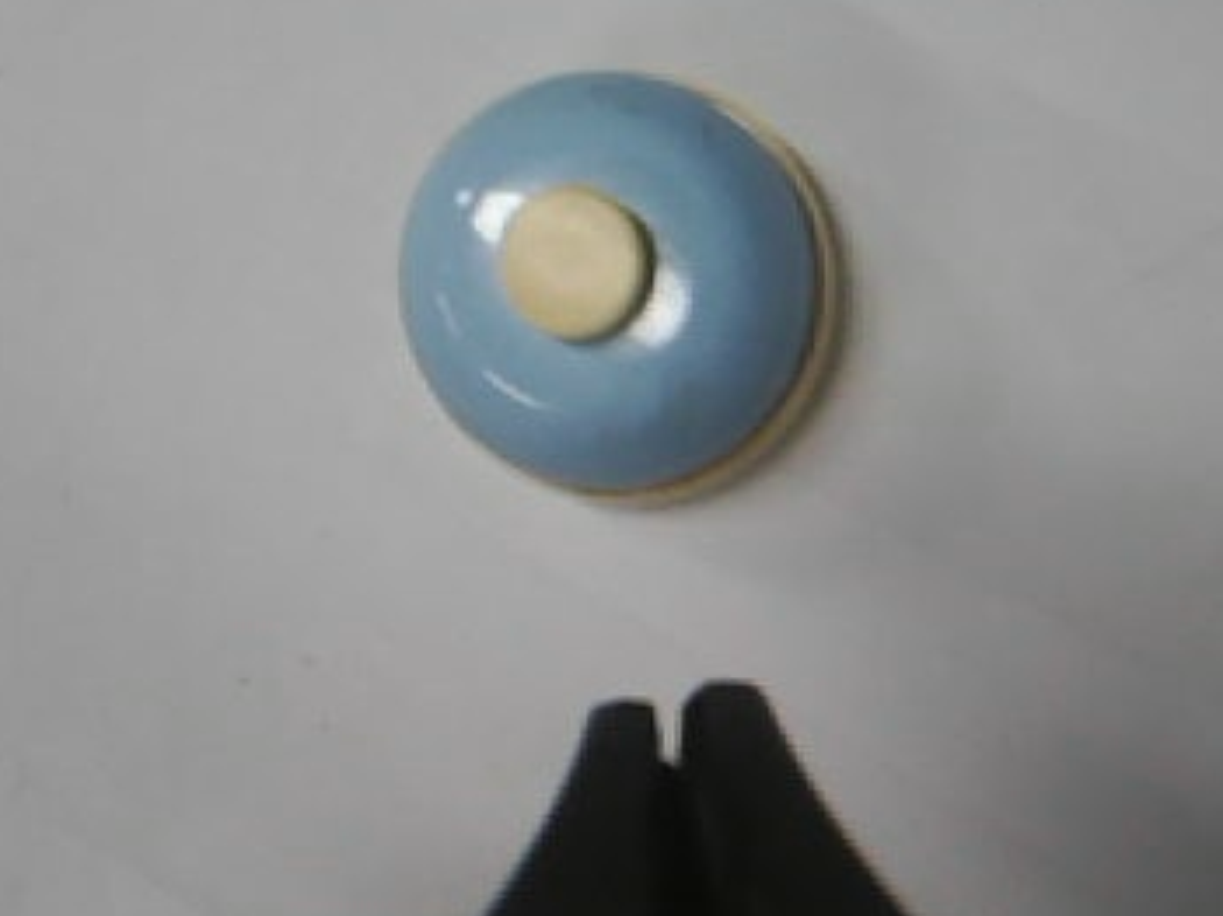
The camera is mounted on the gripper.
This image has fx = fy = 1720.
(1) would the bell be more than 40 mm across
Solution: Yes.
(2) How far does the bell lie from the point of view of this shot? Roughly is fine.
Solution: 233 mm.
